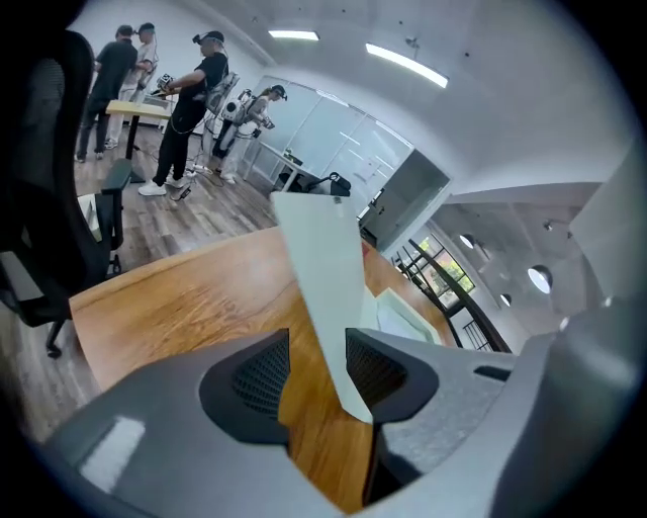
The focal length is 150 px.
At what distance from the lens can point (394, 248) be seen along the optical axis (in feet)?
9.267

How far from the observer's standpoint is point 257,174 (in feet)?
10.128

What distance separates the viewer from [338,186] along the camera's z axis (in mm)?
2571

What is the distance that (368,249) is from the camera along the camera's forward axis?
0.586 meters

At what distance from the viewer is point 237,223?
150.5 cm

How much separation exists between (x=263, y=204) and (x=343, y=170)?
5.506 feet

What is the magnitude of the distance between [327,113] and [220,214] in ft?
9.562

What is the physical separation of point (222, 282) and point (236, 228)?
148.0 centimetres

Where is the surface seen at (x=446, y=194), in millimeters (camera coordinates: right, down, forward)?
(2292, -1104, 2210)

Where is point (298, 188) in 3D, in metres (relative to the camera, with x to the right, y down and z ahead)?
(-0.387, -1.171, 2.539)

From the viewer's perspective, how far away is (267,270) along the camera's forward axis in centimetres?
25.9

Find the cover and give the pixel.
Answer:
(325, 272)

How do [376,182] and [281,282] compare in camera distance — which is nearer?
[281,282]

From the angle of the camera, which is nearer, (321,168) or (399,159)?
(399,159)

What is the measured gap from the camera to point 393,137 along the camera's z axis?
2.235m

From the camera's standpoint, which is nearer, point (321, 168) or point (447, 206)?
point (321, 168)

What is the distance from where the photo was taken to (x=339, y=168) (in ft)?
8.998

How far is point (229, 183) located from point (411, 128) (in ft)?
10.848
